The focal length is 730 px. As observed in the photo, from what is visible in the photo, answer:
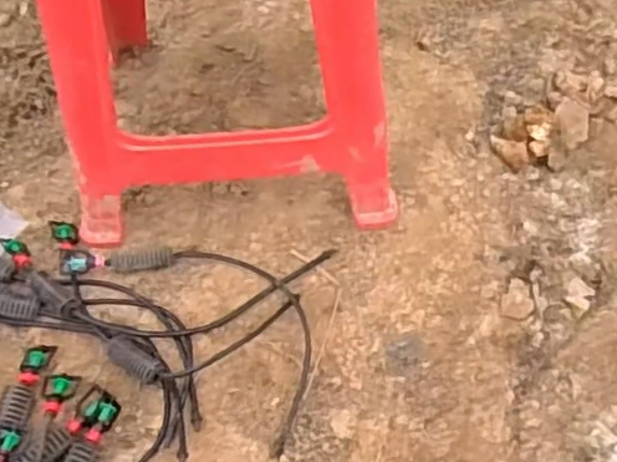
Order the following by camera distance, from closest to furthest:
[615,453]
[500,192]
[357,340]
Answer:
[615,453] → [357,340] → [500,192]

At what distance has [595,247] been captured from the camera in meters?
0.840

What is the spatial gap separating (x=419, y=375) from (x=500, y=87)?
0.467m

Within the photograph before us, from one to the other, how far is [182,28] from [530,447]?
77.4 centimetres

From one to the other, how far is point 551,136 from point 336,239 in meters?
0.319

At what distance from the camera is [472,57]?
1063mm

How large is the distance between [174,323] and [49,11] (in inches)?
13.30

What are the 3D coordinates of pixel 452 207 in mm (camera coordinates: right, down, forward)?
(174, -29, 881)

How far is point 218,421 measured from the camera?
0.727m

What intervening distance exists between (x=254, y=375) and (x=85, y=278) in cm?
22.8

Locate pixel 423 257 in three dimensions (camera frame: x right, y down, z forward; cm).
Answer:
(13.2, 3.0, 83.8)

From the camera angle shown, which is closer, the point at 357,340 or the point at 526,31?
the point at 357,340

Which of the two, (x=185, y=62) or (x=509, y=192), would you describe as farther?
(x=185, y=62)

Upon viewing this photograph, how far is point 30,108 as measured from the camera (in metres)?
1.017

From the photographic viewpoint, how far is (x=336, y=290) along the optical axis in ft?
2.663

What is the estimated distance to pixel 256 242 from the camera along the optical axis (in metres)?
0.863

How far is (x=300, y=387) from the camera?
0.748 meters

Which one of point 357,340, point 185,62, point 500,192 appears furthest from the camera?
point 185,62

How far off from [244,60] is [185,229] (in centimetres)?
31.7

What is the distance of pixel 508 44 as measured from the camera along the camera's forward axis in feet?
3.554

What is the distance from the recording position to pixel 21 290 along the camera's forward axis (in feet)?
2.671

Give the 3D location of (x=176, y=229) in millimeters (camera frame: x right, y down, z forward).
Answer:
(-158, -1, 874)

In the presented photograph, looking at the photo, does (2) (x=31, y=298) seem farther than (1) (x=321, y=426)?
Yes
